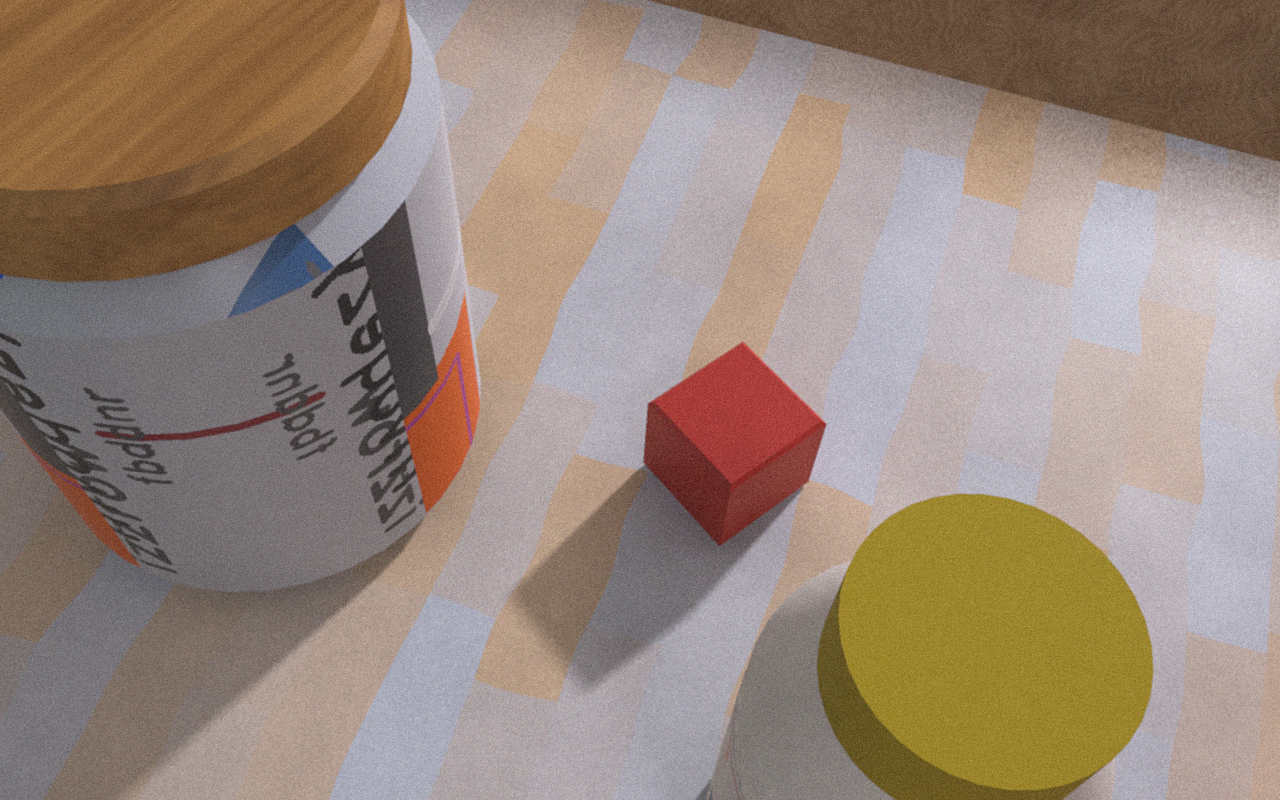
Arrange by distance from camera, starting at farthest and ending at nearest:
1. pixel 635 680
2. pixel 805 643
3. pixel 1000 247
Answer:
1. pixel 1000 247
2. pixel 635 680
3. pixel 805 643

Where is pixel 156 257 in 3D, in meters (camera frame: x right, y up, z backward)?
(-0.055, 0.016, -0.135)

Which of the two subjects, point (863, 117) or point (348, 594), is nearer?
point (348, 594)

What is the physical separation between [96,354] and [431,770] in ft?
0.288

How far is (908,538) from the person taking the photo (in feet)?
0.390

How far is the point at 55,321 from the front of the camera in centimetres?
14.0

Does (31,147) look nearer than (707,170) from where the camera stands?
Yes

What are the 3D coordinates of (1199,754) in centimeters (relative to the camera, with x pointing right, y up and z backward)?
(9.3, -5.9, -19.8)

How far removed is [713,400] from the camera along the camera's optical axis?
207 millimetres

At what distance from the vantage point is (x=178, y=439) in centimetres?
16.0

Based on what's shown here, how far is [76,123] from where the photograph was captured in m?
0.132

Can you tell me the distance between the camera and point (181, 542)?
18.6cm

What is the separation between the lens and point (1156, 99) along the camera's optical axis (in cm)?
54.2

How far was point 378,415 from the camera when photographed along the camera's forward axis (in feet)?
0.582

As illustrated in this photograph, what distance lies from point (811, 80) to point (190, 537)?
0.178 m

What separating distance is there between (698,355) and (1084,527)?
0.263 feet

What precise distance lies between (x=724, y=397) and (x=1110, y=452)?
0.080m
